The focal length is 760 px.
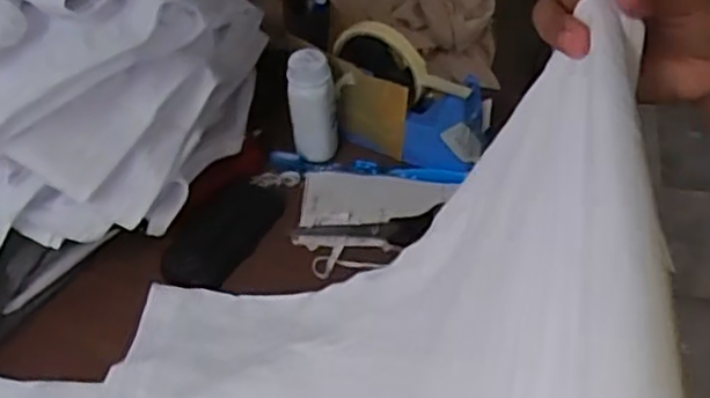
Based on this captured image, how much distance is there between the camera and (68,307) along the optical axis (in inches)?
22.93

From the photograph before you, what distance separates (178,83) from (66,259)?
0.521 ft

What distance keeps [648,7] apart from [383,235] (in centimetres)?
30.8

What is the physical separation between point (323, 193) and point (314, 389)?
202 millimetres

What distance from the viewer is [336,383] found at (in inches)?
19.07

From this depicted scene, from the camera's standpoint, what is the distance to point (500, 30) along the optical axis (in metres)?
1.721

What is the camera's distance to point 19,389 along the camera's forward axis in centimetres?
53.5

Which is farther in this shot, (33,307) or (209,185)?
(209,185)

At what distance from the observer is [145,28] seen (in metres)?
0.489

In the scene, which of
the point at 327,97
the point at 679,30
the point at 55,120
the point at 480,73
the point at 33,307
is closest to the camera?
the point at 679,30

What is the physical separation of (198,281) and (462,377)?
9.99 inches

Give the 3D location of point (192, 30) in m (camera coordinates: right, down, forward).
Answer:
(-0.113, -0.118, 0.531)

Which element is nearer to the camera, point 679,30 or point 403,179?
point 679,30

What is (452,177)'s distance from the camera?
25.98 inches

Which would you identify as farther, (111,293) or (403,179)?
(403,179)

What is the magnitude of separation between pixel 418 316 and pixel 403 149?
0.815 feet

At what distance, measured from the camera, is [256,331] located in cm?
55.8

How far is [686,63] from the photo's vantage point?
1.321 feet

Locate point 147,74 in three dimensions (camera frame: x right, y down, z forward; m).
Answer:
(-0.144, -0.086, 0.527)

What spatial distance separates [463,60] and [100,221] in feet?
1.532

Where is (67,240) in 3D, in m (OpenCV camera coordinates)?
(-0.212, 0.030, 0.562)

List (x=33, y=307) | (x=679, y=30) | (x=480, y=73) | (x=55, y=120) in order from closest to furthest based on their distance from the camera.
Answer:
(x=679, y=30), (x=55, y=120), (x=33, y=307), (x=480, y=73)

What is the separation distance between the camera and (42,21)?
1.557 feet
